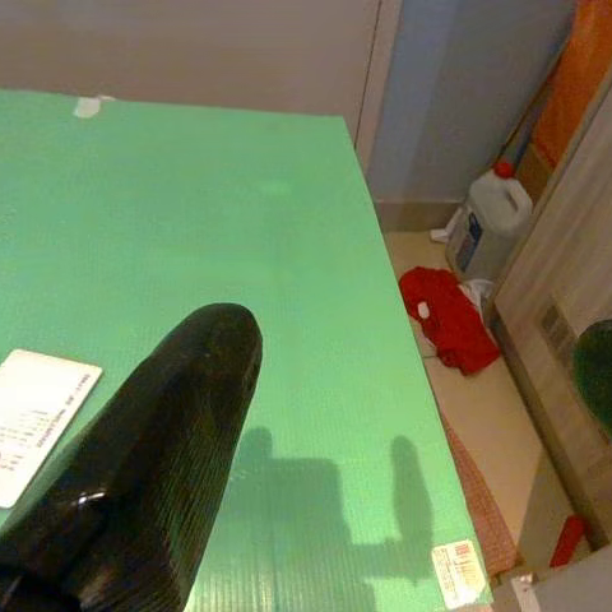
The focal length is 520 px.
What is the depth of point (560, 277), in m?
0.816
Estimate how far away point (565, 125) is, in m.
0.881
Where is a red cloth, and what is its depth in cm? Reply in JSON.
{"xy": [455, 330], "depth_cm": 98.0}
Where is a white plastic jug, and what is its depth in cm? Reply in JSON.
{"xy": [495, 217], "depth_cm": 96.6}
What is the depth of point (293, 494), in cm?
25.6
